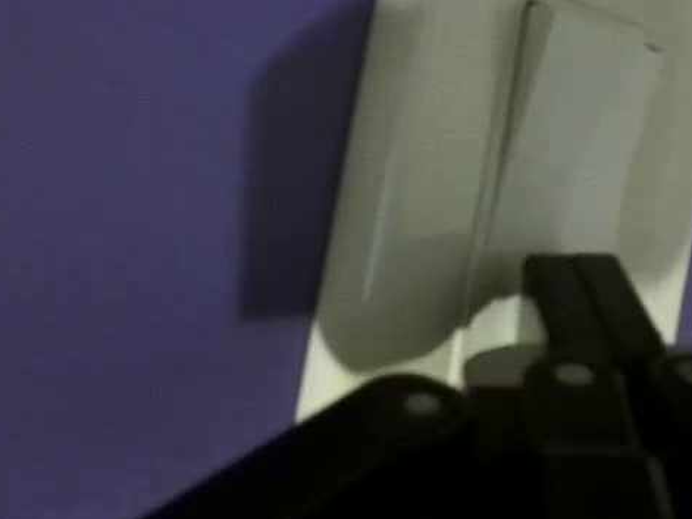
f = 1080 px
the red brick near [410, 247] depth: Not in this picture.
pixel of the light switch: [582, 127]
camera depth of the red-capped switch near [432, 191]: Not in frame.
